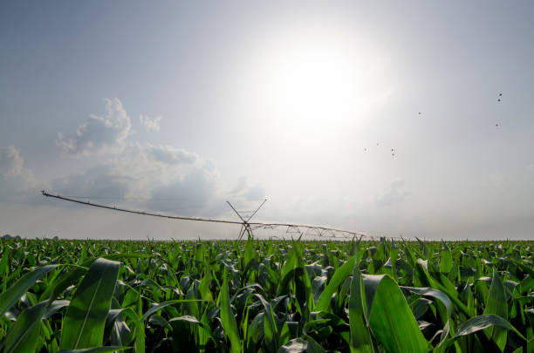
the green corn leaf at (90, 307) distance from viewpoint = 0.651 meters.
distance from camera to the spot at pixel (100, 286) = 0.660 meters.
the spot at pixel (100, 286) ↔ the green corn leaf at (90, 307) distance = 0.045 meters.
